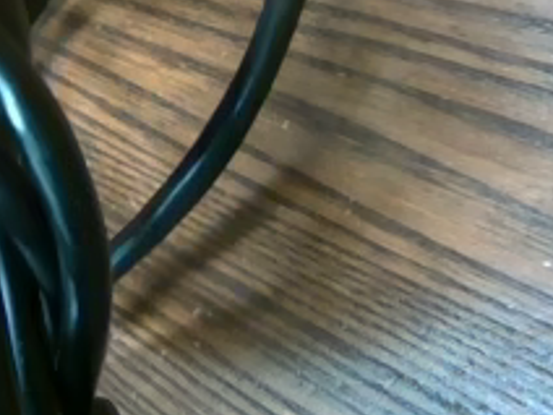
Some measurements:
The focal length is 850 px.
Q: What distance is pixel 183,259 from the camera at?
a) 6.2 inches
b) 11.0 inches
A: a
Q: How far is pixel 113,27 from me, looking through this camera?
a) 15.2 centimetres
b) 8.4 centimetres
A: a
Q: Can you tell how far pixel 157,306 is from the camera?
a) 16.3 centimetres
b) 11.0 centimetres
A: a
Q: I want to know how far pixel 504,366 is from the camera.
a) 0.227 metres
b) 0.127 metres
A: b
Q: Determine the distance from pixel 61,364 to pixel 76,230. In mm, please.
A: 14 millimetres.
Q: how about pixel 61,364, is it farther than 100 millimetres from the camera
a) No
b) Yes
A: a
